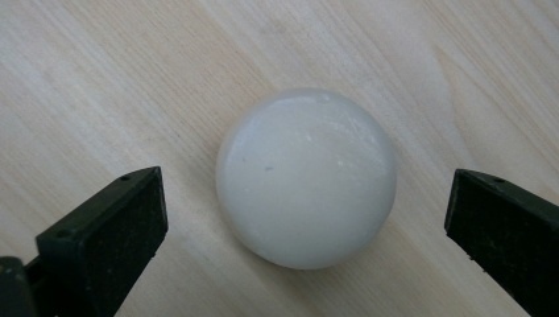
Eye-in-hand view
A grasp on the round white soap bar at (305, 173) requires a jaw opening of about 6.3 cm.
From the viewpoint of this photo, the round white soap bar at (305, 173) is 9.6 cm away.
